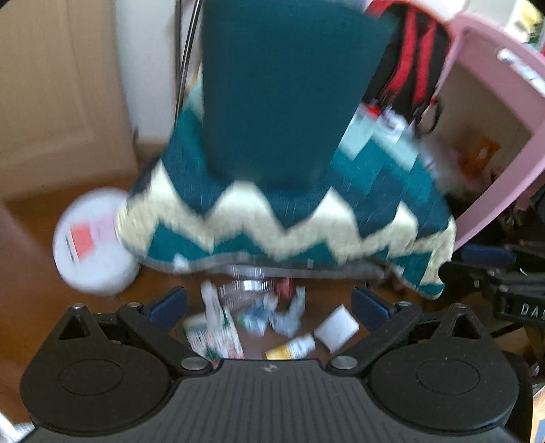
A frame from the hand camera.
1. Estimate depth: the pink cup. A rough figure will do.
I'd need a view that shows the pink cup, and this one doesn't.
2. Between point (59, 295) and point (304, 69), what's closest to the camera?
Point (304, 69) is the nearer one.
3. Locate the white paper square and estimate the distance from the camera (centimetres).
(336, 327), 68 cm
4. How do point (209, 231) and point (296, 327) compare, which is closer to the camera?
Point (209, 231), it seems.
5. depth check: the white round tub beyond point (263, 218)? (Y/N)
Y.
